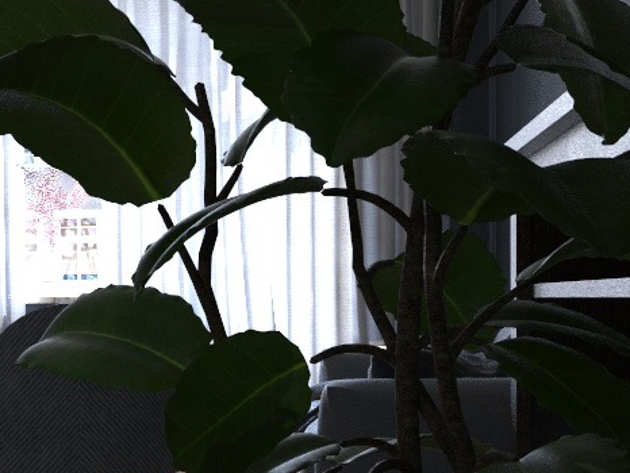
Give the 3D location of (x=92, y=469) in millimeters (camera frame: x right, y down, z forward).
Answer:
(-553, 582, 2929)

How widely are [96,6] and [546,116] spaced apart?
1.41m

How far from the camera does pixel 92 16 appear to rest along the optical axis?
3.58 feet

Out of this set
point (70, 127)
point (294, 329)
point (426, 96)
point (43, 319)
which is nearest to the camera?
point (426, 96)

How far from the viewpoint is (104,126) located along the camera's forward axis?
85cm

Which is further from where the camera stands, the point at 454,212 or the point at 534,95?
the point at 534,95

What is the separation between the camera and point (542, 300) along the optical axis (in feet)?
9.92

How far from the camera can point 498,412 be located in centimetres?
310

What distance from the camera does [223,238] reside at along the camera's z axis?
634cm

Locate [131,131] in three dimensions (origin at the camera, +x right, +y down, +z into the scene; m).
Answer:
(-0.13, -0.08, 0.86)

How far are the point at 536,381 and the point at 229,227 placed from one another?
5.52 meters

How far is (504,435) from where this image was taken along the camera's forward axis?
3.08 meters

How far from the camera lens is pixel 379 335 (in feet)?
20.9

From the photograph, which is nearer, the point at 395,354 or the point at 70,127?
the point at 70,127

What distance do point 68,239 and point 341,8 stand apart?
6059mm

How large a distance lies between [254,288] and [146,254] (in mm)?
5483

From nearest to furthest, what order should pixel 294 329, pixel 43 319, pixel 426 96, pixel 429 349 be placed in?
pixel 426 96
pixel 43 319
pixel 429 349
pixel 294 329

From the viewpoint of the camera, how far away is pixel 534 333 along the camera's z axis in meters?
3.02

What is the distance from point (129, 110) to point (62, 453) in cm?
221

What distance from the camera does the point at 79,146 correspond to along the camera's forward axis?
0.88 m

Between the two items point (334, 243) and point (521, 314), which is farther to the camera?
point (334, 243)

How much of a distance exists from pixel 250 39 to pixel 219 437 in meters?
0.30

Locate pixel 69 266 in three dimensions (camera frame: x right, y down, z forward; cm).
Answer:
(-140, 17, 677)
